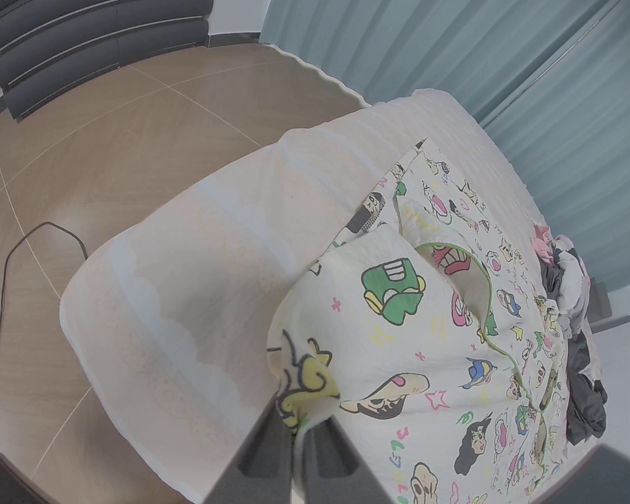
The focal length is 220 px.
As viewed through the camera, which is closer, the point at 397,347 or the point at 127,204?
the point at 397,347

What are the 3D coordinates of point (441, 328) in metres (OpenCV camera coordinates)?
(0.099, 0.057, 0.152)

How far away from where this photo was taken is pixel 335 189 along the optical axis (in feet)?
0.596

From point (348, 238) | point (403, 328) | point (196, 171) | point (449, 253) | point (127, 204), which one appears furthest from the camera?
point (196, 171)

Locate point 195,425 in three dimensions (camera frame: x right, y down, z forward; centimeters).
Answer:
(-5.7, 8.3, 7.7)

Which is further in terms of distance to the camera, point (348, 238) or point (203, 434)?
point (348, 238)

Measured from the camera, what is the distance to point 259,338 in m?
0.104

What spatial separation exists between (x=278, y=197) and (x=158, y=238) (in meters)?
0.084

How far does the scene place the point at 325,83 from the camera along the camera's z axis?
1343mm

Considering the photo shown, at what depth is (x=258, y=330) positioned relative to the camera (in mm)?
105

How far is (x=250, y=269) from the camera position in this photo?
0.391 ft

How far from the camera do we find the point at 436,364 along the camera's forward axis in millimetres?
128

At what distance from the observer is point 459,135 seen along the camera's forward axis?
20.85 inches

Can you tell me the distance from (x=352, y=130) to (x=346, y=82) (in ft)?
5.153

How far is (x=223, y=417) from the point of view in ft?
0.268

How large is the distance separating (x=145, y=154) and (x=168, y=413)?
2.645 ft

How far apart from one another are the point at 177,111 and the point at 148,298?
3.229 ft

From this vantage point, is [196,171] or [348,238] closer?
[348,238]

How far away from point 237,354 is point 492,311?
0.269 m

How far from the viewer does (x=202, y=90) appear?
83.4 centimetres

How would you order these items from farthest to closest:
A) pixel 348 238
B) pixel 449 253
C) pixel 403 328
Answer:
pixel 449 253, pixel 348 238, pixel 403 328

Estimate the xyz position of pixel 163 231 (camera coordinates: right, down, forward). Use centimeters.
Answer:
(-9.2, -1.5, 11.6)

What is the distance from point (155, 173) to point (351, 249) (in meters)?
0.709
